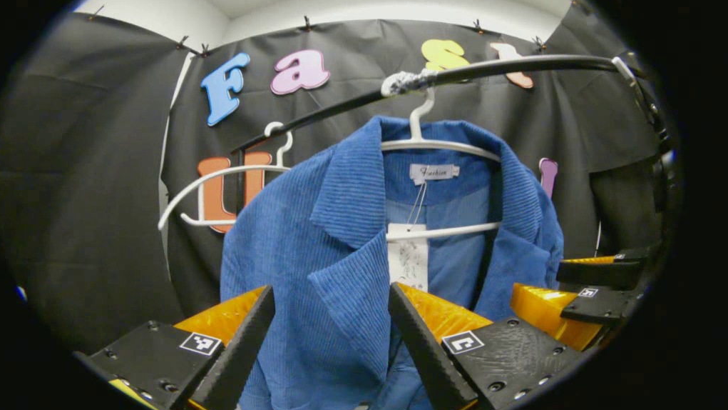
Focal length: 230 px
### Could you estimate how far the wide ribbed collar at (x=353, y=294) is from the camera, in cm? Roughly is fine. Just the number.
16

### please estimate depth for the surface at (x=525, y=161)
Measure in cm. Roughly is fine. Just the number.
61

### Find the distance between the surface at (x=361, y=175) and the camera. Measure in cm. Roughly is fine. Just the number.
18

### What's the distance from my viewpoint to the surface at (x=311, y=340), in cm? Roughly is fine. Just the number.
18

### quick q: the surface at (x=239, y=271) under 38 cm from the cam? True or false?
True

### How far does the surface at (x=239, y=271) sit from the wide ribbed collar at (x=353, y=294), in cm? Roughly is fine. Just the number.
11

